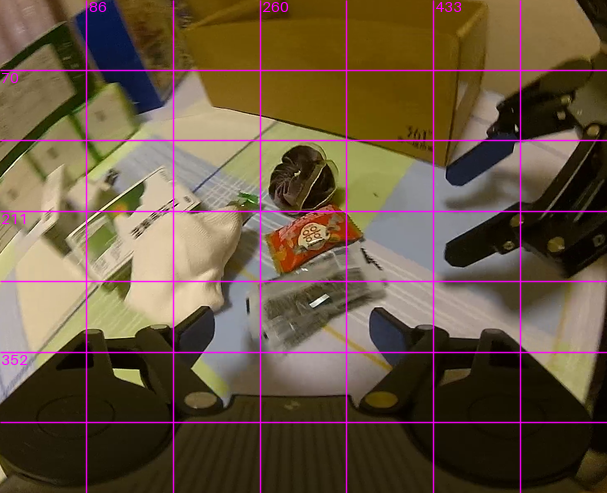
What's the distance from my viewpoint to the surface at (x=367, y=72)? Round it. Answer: About 23cm.
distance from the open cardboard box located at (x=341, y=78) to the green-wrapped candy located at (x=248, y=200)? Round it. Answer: That's roughly 14cm.
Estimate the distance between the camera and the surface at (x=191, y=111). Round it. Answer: 42cm.
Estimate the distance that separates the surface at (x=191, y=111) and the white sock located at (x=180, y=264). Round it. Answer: Around 32cm, point to point.
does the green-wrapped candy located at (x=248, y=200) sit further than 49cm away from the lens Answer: no
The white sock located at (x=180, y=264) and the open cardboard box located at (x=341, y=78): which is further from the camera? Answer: I'd go with the open cardboard box.
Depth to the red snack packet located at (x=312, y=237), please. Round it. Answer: Close to 23cm.
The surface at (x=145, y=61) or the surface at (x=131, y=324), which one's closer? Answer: The nearer one is the surface at (x=131, y=324).
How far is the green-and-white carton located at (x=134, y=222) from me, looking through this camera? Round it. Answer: Roughly 23cm.
